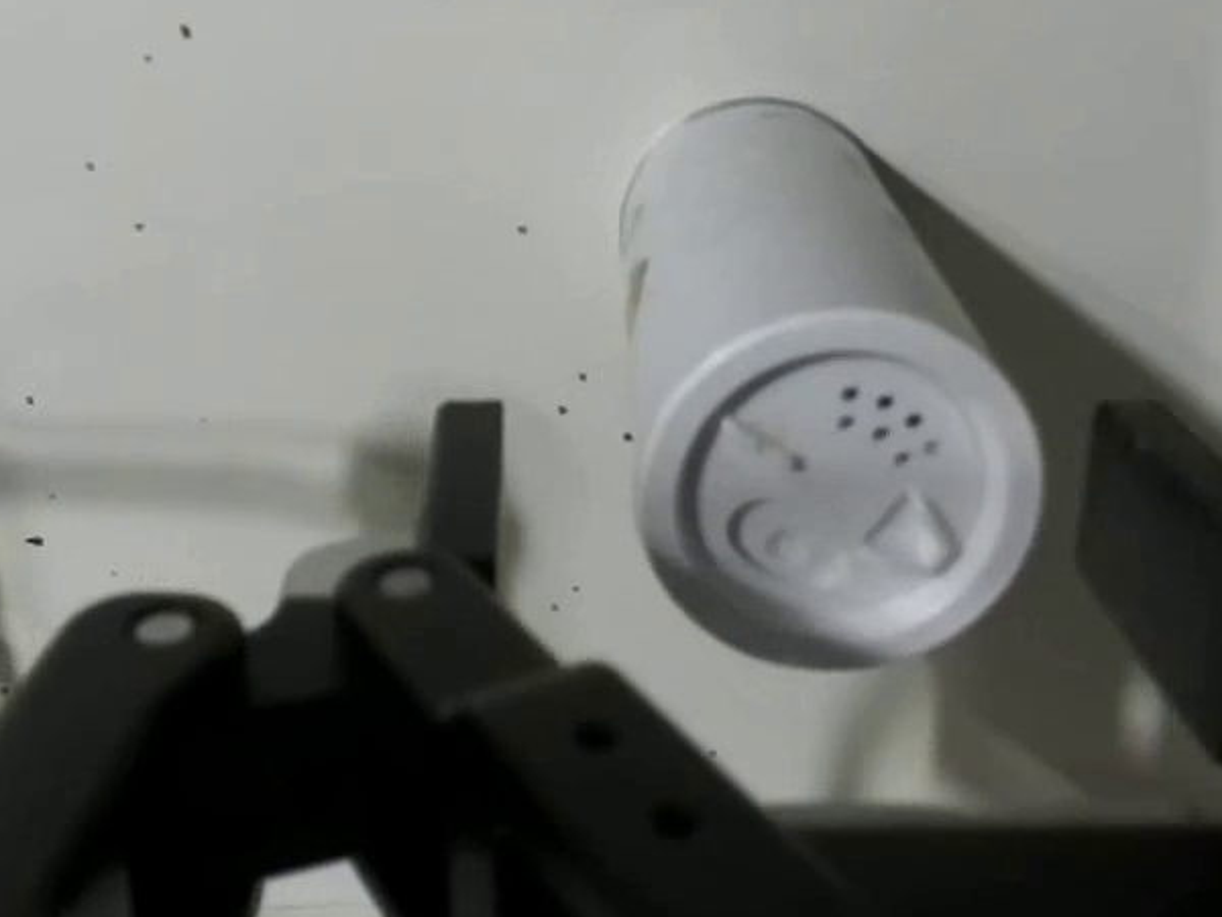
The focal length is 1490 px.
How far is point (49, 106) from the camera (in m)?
0.236
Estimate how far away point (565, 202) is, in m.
0.238
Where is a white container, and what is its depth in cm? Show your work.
Location: (842, 475)
Opposite edges: (636, 495), (952, 293)
Span in the image = √((952 − 636)² + (495 − 293)²) = 375 px
Actual span ≈ 3.9 cm
Distance from the camera = focal length × actual span ÷ span in the image = 1490 × 3.9 ÷ 375 = 15.5 cm
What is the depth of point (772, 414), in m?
0.153
